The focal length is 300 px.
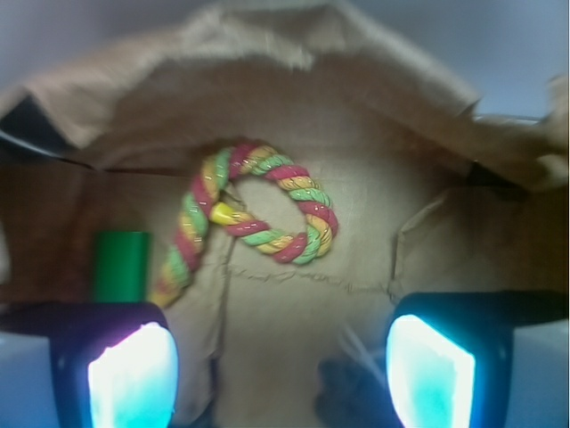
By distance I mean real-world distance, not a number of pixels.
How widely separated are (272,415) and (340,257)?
0.10 meters

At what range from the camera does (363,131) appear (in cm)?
16.3

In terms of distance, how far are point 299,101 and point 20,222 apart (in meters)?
0.16

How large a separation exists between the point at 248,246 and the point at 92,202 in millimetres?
106

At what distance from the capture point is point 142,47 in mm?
92

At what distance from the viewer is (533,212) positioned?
5.44 inches

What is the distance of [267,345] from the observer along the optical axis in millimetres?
175

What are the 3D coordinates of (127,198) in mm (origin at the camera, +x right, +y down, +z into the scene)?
(-92, -13, 188)

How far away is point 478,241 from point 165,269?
18.4cm

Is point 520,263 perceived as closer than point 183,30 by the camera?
No

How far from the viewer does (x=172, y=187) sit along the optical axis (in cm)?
18.7

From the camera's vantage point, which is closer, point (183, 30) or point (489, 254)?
point (183, 30)

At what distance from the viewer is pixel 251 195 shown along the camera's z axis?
0.18 meters

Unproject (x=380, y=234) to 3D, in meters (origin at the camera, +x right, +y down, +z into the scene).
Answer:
(0.067, 0.009, 0.177)

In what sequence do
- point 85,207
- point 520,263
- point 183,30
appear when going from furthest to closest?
point 85,207, point 520,263, point 183,30

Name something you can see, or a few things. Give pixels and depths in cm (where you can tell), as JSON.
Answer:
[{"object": "gray animal", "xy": [352, 392], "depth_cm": 16.9}, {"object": "twisted rope", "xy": [258, 205]}, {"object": "brown paper bag", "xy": [294, 107], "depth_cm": 15.2}, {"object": "green block", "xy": [121, 266], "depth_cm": 17.8}]

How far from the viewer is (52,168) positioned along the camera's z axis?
15.4 centimetres

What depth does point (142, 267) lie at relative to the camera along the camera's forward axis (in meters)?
0.18
